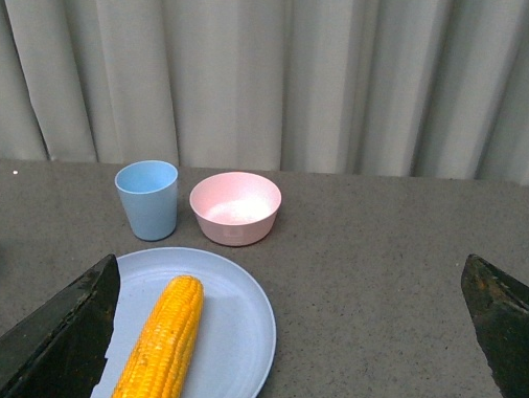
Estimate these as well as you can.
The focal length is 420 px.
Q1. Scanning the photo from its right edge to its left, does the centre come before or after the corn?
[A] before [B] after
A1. A

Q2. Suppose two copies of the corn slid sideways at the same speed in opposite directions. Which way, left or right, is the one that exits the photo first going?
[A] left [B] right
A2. A

